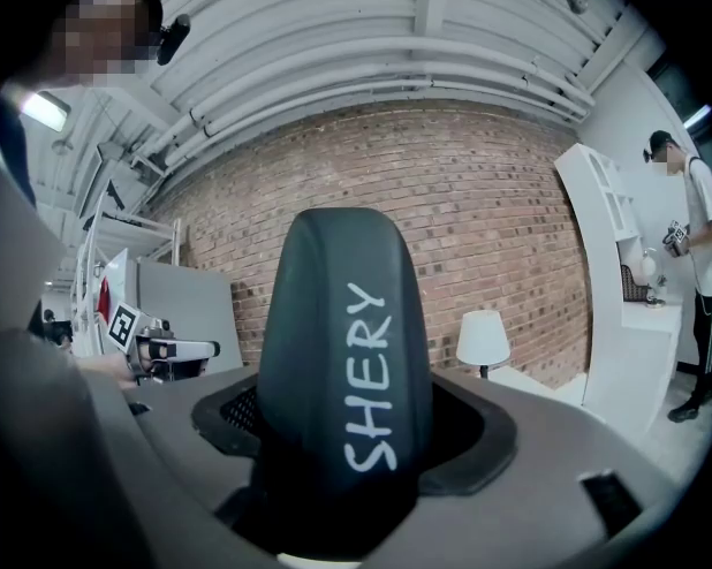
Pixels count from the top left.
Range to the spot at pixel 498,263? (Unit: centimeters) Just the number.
77.4
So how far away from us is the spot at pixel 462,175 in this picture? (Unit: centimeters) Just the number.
80.9
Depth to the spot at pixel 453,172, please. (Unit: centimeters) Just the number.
81.5
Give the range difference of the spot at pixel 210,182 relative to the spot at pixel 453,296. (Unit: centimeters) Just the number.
19.8
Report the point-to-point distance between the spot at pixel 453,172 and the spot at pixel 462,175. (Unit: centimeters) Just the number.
5.8
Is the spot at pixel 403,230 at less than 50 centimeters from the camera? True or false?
False
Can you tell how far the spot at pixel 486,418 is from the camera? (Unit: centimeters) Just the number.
4.4
